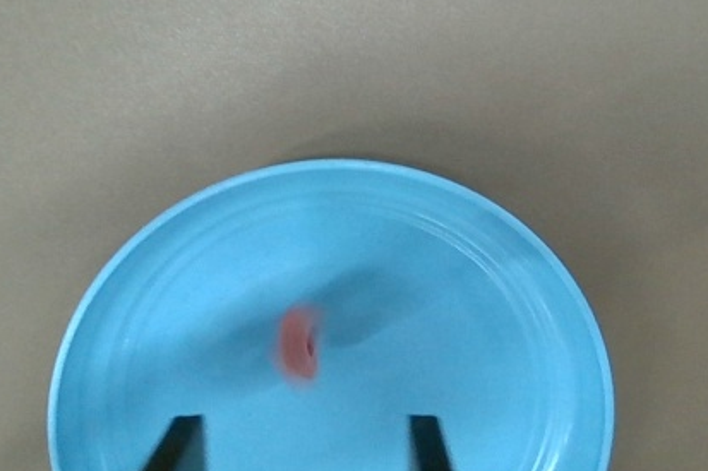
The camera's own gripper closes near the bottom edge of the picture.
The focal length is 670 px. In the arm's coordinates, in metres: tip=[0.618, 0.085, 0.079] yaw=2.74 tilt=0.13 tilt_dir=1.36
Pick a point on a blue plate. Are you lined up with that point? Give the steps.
Blue plate: at (479, 314)
Going straight down, the gripper lands at: (311, 326)
Error right in the picture ≈ 0.061 m
Error up in the picture ≈ 0.002 m
Picture right, in the arm's axes = (cos(yaw), sin(yaw)) = (cos(2.74), sin(2.74)) = (-0.920, 0.391)
Picture up, in the arm's axes = (-sin(yaw), cos(yaw)) = (-0.391, -0.920)
Move = error right × picture right + error up × picture up = 0.061 × (-0.920, 0.391) + 0.002 × (-0.391, -0.920) = (-0.057, 0.022) m
Goal = tip + move = (0.618, 0.085) + (-0.057, 0.022) = (0.561, 0.107) m
Length of the move = √((-0.057)² + 0.022²) = 0.061 m
Lined up (within 0.02 m)? 0.061 ≥ 0.02, so no
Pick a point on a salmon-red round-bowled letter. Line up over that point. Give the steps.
Salmon-red round-bowled letter: at (302, 343)
Going straight down, the gripper lands at: (311, 326)
Error right in the picture ≈ -0.003 m
Error up in the picture ≈ -0.006 m
Picture right, in the arm's axes = (cos(yaw), sin(yaw)) = (cos(2.74), sin(2.74)) = (-0.920, 0.391)
Picture up, in the arm's axes = (-sin(yaw), cos(yaw)) = (-0.391, -0.920)
Move = error right × picture right + error up × picture up = -0.003 × (-0.920, 0.391) + (-0.006) × (-0.391, -0.920) = (0.005, 0.004) m
Goal = tip + move = (0.618, 0.085) + (0.005, 0.004) = (0.623, 0.089) m
Length of the move = √(0.005² + 0.004²) = 0.006 m
Lined up before moving (within 0.02 m)? 0.006 < 0.02, so yes
